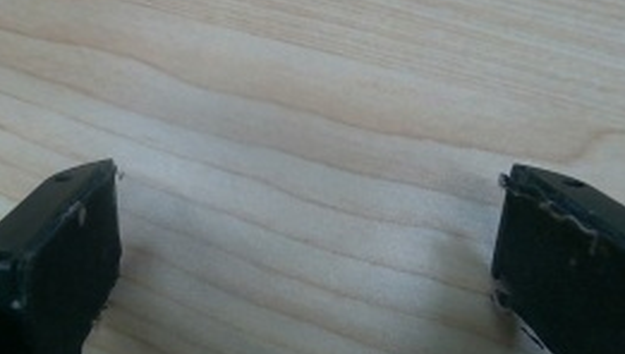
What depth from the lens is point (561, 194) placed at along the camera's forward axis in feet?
0.27

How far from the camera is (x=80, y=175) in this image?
7.9 centimetres

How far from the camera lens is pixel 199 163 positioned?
0.11 meters

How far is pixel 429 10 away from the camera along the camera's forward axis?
140 mm

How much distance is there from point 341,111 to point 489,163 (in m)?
0.04

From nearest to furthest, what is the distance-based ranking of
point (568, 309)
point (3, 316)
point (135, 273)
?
point (3, 316) < point (568, 309) < point (135, 273)

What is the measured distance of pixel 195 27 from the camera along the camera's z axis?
130mm

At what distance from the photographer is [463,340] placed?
0.332ft

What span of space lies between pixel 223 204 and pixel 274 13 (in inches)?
2.19

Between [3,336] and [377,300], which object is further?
[377,300]

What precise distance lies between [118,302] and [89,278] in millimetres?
24

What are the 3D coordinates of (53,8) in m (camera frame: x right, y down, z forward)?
(-0.067, -0.044, 0.128)

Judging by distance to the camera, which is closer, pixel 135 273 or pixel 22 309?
pixel 22 309

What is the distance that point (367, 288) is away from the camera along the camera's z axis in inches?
4.08

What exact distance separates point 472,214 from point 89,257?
0.08 metres

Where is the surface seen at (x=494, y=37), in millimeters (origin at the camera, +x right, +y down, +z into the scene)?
(46, -36, 137)

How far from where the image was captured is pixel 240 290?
0.10m

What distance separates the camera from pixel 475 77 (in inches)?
5.14

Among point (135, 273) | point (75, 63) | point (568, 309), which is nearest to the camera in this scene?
point (568, 309)

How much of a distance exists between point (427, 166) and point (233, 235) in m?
0.04

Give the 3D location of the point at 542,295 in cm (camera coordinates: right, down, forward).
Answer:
(3.4, 1.8, 8.3)

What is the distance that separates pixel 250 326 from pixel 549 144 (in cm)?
7.8

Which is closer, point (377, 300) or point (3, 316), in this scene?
point (3, 316)
